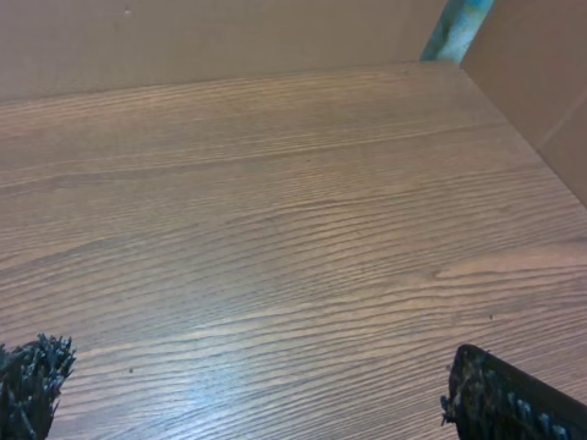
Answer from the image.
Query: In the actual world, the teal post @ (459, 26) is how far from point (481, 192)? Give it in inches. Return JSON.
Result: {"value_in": 12.5}
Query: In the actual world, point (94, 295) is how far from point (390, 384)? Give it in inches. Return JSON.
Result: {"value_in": 11.8}
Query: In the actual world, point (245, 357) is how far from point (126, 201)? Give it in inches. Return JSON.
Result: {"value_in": 8.9}
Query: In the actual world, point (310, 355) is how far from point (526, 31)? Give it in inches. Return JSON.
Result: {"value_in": 21.7}
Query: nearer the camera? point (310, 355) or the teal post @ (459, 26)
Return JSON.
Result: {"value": "point (310, 355)"}
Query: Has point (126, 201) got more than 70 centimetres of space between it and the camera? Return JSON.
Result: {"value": false}
